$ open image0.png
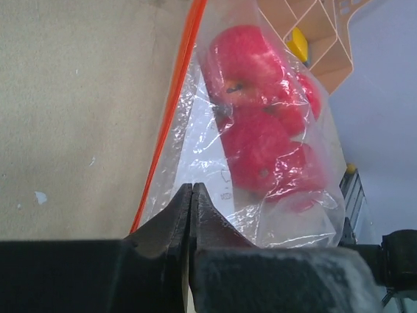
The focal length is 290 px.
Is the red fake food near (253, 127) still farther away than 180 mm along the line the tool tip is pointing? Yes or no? No.
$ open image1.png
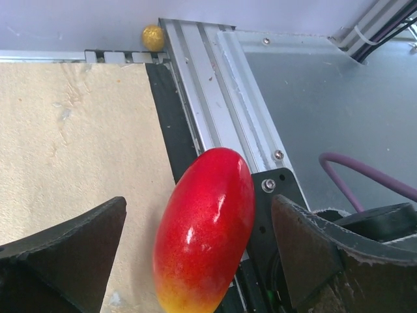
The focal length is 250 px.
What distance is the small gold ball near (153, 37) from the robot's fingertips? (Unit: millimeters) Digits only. 217
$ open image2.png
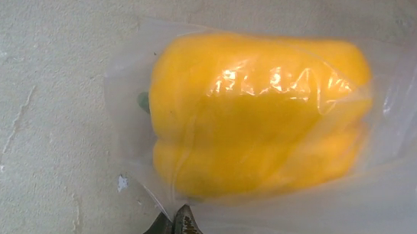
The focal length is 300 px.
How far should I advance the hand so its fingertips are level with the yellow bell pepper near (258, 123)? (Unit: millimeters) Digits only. 12
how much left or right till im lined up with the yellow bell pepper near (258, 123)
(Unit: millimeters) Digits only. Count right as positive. +35
